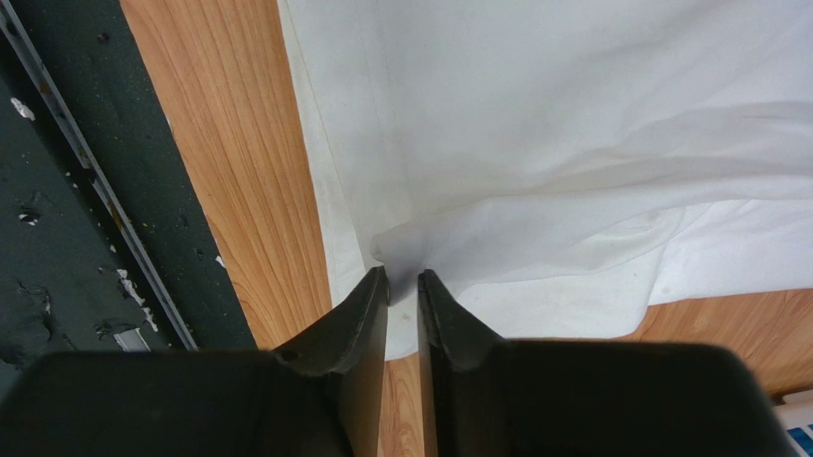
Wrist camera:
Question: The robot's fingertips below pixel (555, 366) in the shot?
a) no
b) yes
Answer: a

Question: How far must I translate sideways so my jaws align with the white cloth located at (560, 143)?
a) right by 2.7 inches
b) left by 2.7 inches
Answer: a

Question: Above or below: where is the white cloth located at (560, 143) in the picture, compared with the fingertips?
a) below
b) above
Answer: b

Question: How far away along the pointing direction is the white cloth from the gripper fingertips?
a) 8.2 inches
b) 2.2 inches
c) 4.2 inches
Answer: b

